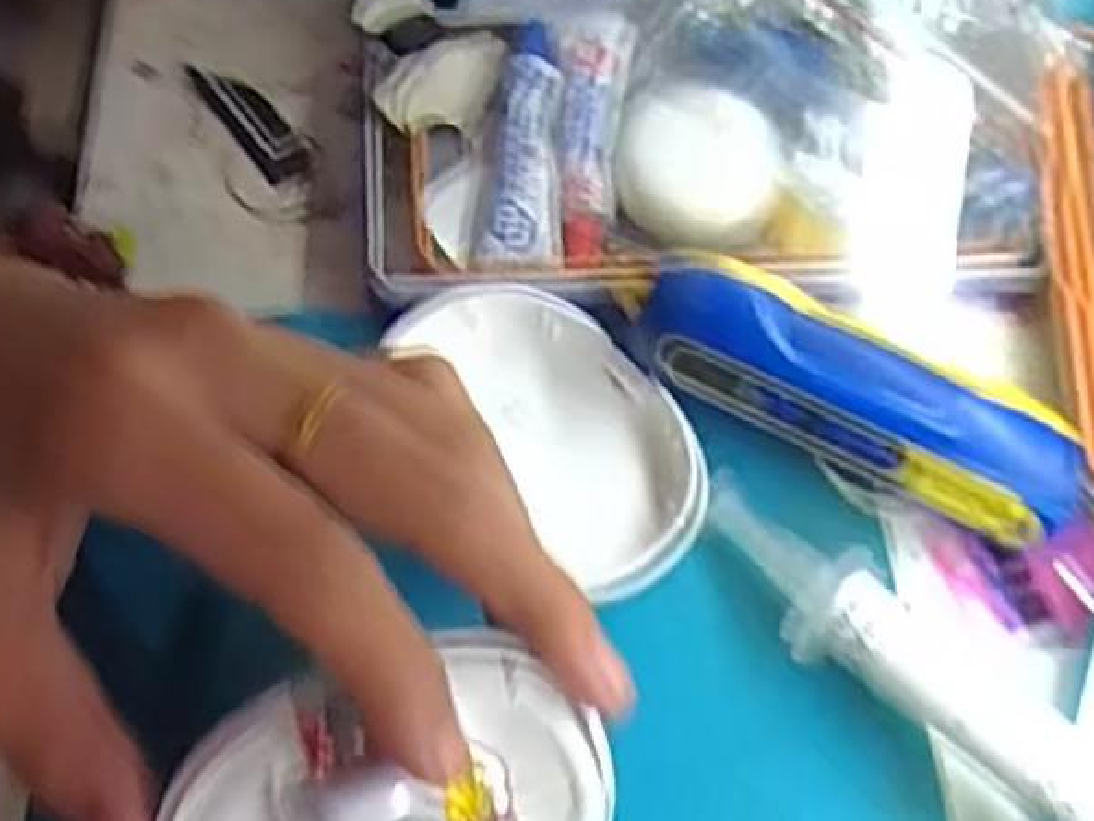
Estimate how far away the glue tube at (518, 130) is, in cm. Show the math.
Endpoints: (523, 25), (518, 264)
Actual span ≈ 6.9 cm
Apparent span = sqrt((523 - 518)^2 + (264 - 25)^2) = 239 px
Focal length ≈ 1240 px
Distance = focal length * actual span / apparent span = 1240 * 6.9 / 239 = 35.8 cm
